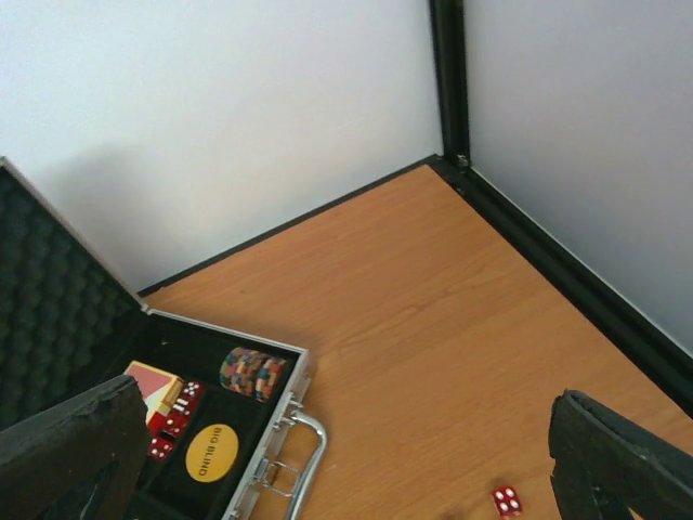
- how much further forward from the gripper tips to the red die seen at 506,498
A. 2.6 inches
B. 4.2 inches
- B.
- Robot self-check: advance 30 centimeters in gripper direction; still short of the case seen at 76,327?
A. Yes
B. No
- B.
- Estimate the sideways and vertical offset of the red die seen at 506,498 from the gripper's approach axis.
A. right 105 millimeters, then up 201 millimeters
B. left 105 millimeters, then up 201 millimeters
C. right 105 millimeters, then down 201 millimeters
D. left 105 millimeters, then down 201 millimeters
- C.
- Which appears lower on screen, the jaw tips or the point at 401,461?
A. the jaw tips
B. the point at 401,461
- B.
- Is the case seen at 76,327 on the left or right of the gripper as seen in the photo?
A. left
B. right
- A.
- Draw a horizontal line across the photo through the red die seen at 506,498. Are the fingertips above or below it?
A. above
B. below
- A.
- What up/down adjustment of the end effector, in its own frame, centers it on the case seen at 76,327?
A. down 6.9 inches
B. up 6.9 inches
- A.
